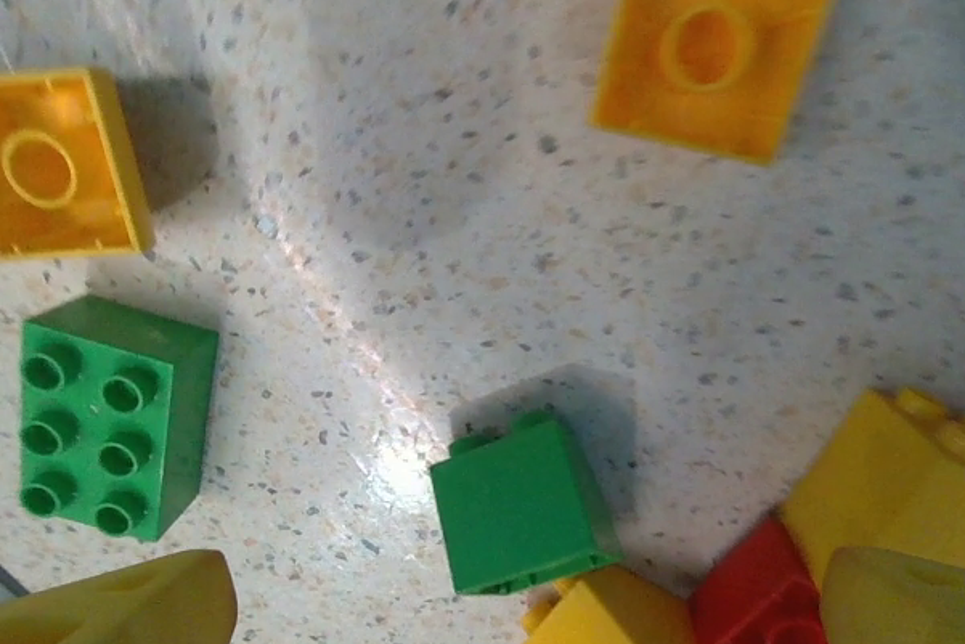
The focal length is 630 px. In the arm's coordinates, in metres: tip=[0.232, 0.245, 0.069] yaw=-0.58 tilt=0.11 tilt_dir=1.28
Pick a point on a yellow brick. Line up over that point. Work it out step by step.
Yellow brick: at (607, 641)
Spot straight below the gripper: (530, 437)
Error right in the picture ≈ 0.018 m
Error up in the picture ≈ -0.050 m
Picture right, in the arm's axes = (cos(yaw), sin(yaw)) = (cos(-0.58), sin(-0.58)) = (0.836, -0.548)
Picture up, in the arm's axes = (-sin(yaw), cos(yaw)) = (0.548, 0.836)
Move = error right * picture right + error up * picture up = 0.018 * (0.836, -0.548) + (-0.050) * (0.548, 0.836) = (-0.012, -0.052) m
Target = tip + move = (0.232, 0.245) + (-0.012, -0.052) = (0.220, 0.193) m
Distance to move = sqrt((-0.012)^2 + (-0.052)^2) = 0.053 m
Lined up already (within 0.02 m)? 0.053 >= 0.02, so no
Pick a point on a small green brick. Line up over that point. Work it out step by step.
Small green brick: at (522, 506)
Spot straight below the gripper: (530, 437)
Error right in the picture ≈ -0.001 m
Error up in the picture ≈ -0.011 m
Picture right, in the arm's axes = (cos(yaw), sin(yaw)) = (cos(-0.58), sin(-0.58)) = (0.836, -0.548)
Picture up, in the arm's axes = (-sin(yaw), cos(yaw)) = (0.548, 0.836)
Move = error right * picture right + error up * picture up = -0.001 * (0.836, -0.548) + (-0.011) * (0.548, 0.836) = (-0.007, -0.009) m
Target = tip + move = (0.232, 0.245) + (-0.007, -0.009) = (0.225, 0.236) m
Distance to move = sqrt((-0.007)^2 + (-0.009)^2) = 0.011 m
Lined up already (within 0.02 m)? 0.011 < 0.02, so yes
